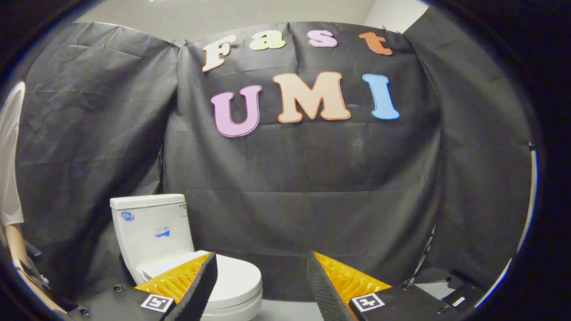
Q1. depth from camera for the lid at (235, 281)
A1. Approx. 42.9cm

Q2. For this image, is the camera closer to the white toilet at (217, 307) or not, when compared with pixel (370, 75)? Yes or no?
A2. Yes

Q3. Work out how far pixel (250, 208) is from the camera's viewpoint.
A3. Approx. 85.1cm

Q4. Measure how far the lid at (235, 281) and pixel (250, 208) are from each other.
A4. Approx. 44.8cm

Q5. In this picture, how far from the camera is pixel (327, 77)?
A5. Approx. 80.8cm

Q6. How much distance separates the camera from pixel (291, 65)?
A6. Approx. 84.7cm

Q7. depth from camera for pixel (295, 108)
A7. Approx. 83.5cm

